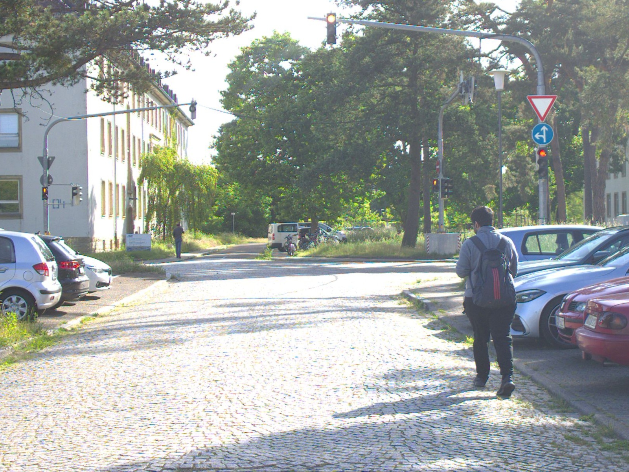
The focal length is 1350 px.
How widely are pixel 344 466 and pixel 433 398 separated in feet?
11.0

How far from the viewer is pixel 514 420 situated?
10.7 meters

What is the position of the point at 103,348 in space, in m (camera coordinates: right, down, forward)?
(-2.70, 1.43, 17.20)

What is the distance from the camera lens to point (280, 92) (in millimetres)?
79062

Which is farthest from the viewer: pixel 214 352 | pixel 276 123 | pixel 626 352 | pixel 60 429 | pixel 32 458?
pixel 276 123

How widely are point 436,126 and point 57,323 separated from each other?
140ft

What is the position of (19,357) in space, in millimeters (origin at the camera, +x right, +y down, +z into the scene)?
(-3593, 1466, 16391)

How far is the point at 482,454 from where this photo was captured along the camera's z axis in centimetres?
904

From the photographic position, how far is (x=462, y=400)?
1174 cm

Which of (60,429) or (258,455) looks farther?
(60,429)

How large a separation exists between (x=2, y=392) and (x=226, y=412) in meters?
2.98

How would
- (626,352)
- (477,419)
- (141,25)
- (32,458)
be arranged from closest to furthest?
(32,458) → (477,419) → (626,352) → (141,25)

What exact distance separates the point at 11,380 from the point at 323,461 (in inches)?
230

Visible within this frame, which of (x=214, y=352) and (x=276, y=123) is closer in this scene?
(x=214, y=352)

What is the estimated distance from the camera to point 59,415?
10.9m

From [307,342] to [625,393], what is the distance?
18.7 feet

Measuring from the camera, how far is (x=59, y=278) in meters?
21.1

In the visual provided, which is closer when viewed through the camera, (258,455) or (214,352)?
(258,455)

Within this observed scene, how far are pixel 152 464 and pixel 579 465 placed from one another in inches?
109

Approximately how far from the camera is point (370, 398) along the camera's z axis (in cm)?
1184

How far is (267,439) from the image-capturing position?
9493mm

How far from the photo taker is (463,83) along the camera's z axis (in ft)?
193

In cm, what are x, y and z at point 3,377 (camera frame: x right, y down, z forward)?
(-332, 149, 1436)
